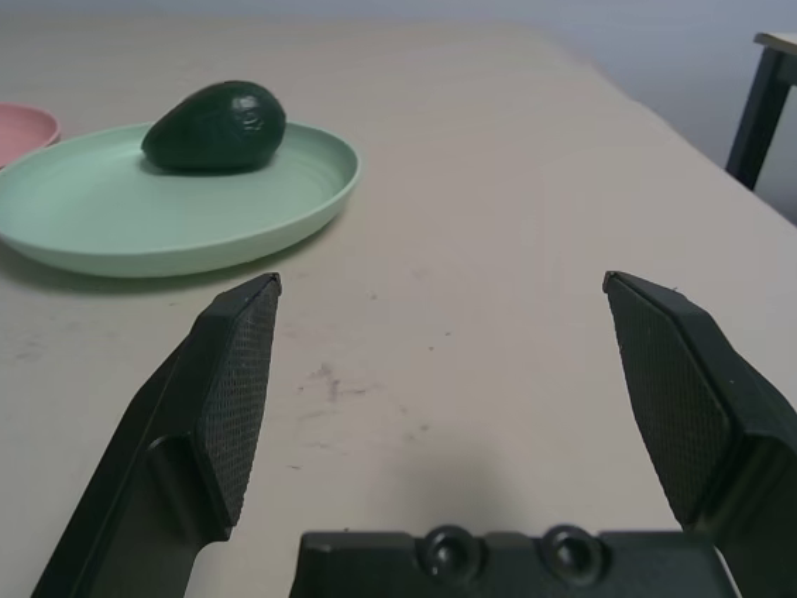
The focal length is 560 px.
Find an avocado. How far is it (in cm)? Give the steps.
Position in the image: (215, 126)
Endpoints: (210, 85), (217, 173)
Apparent size = √((217 - 210)² + (173 - 85)²) = 88 px
Physical size ≈ 5.4 cm
Depth = focal length · physical size / apparent size = 560 · 5.4 / 88 = 34.4 cm
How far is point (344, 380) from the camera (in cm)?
21.1
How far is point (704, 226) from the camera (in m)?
0.321
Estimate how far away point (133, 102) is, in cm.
50.0
